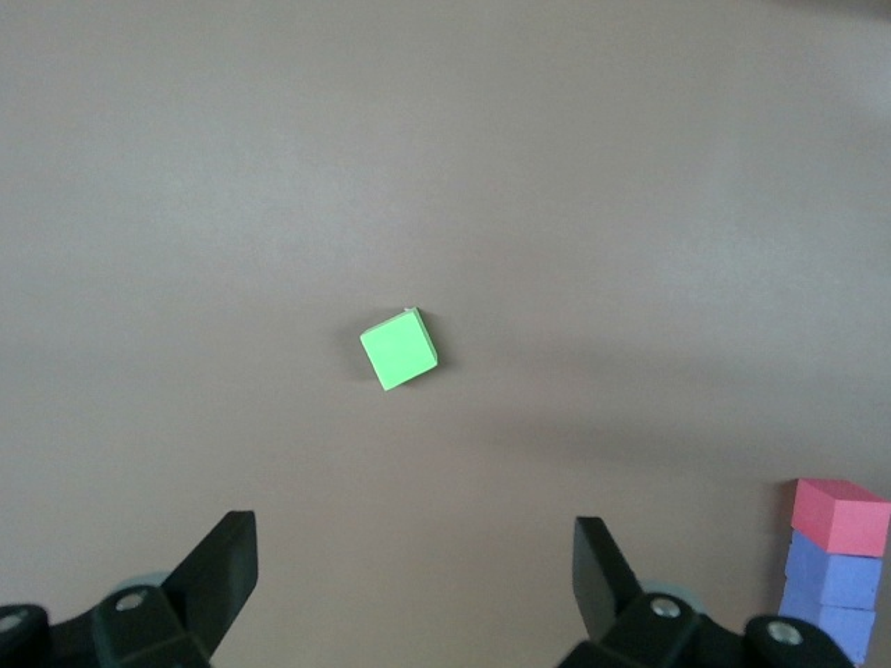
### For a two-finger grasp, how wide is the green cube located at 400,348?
6.3 centimetres

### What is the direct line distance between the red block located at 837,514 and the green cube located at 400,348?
48.4 centimetres

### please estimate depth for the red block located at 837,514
55.5 centimetres

